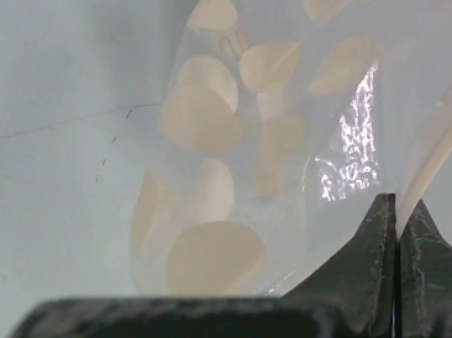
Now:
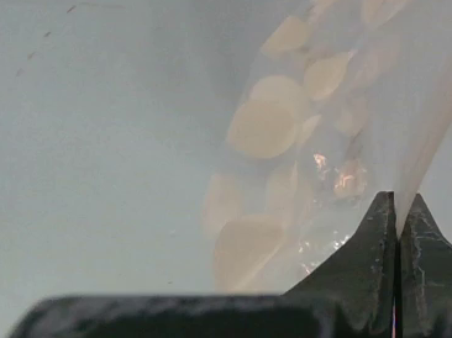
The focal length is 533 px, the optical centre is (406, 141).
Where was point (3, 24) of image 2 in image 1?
[79, 138]
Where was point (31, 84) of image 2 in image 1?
[109, 186]
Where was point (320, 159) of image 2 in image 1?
hidden
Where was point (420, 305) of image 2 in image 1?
on the gripper
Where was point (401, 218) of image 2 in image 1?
on the gripper
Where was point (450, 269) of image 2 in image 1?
on the gripper
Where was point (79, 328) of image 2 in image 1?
on the gripper
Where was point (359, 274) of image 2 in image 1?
on the gripper
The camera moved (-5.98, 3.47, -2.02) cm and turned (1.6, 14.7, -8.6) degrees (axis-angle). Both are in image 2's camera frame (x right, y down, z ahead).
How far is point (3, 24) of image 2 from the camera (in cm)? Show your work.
Same point in image 1: (79, 138)
Lens distortion: too large to triangulate
Depth by eye ≈ 29.2 cm
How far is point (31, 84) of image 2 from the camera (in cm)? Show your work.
Same point in image 1: (109, 186)
Lens distortion: too large to triangulate
Depth by eye ≈ 29.6 cm
